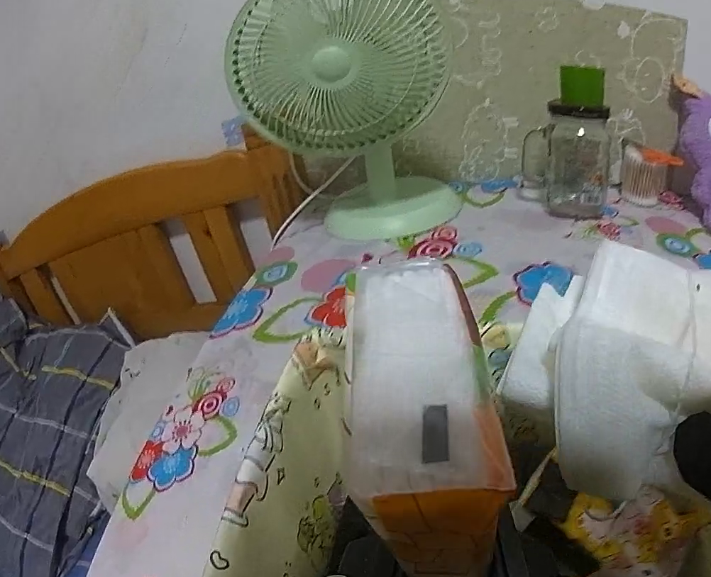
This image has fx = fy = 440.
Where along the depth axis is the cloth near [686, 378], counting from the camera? Approx. 3.0 inches.
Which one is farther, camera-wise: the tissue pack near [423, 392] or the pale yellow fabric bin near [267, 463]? The pale yellow fabric bin.
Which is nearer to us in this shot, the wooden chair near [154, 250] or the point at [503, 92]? The point at [503, 92].
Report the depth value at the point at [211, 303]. Approx. 32.8 inches.
